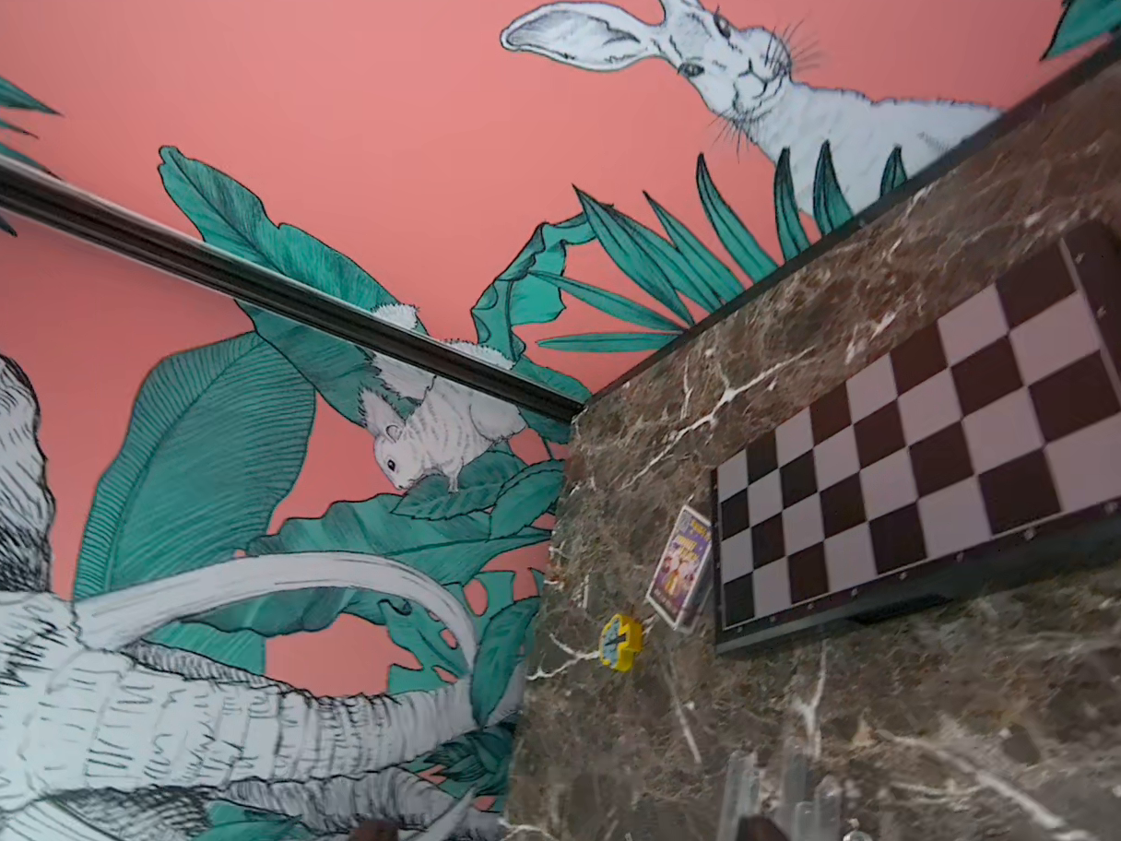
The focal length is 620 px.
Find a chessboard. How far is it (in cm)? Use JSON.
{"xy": [1008, 456], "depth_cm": 30.0}
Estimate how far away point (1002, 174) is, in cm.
37.7
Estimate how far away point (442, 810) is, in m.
0.779
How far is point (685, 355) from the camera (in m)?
0.664
